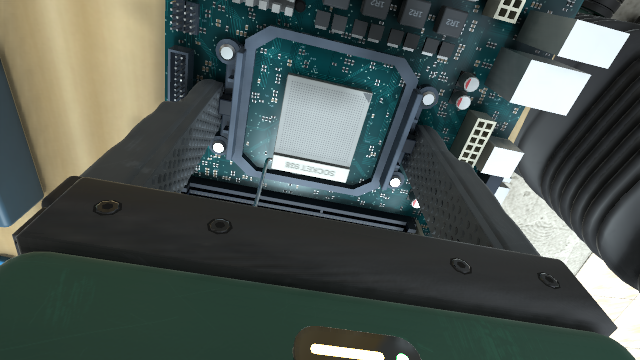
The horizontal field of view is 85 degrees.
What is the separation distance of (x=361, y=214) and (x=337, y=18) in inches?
4.14

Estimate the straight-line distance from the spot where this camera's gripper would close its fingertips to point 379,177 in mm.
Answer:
45

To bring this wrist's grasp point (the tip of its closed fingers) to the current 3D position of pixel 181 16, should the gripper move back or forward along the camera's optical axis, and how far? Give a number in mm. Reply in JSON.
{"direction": "back", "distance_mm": 31}

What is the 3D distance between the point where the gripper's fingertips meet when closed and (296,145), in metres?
0.01

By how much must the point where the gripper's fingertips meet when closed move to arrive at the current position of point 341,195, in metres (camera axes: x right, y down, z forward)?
(0.014, 0.038, 0.023)

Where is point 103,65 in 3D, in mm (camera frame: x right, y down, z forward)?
(-111, -58, 180)

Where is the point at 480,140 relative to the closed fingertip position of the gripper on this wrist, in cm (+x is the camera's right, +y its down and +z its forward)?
(8.2, 0.8, -0.5)

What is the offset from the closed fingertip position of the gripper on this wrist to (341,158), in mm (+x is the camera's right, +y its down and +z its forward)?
(13, 17, 6)

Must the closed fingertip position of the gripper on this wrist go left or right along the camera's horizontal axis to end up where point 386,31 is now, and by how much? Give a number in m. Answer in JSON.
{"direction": "right", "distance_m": 0.031}

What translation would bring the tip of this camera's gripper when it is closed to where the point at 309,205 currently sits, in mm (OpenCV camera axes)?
(-5, 43, 18)

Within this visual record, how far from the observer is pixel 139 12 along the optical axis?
6.59 inches

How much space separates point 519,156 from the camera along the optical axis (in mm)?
176

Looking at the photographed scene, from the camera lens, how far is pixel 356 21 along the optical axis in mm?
156

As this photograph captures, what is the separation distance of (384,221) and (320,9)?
0.12 meters

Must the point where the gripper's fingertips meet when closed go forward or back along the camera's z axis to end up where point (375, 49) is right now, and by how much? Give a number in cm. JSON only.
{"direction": "back", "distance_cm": 1.9}

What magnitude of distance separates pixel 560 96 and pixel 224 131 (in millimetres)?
151

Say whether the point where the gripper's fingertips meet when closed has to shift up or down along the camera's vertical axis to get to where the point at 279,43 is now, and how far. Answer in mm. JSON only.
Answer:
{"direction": "up", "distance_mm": 34}

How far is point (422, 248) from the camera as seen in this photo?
0.08 meters

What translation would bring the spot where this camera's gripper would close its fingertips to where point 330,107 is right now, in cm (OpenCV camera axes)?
(0.6, -0.7, -0.9)

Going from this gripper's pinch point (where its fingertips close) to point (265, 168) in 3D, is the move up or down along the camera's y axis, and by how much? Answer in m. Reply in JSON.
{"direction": "down", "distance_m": 0.023}
